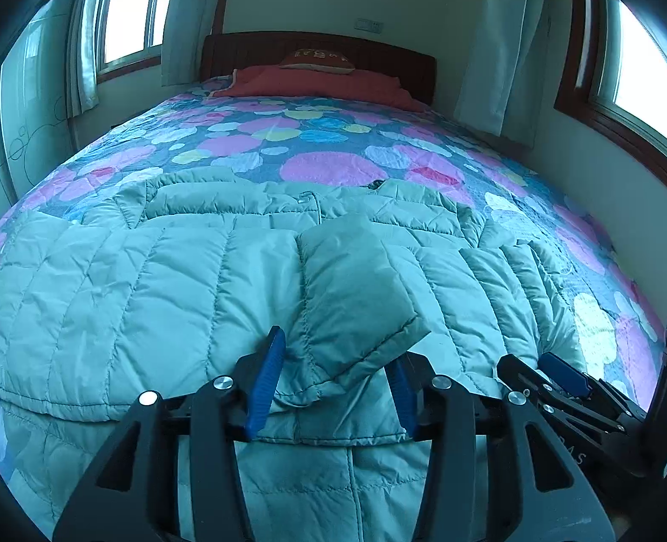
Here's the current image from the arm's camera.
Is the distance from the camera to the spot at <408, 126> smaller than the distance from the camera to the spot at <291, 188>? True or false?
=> false
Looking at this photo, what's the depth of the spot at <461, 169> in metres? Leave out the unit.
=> 0.444
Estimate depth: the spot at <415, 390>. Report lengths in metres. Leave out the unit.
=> 0.073
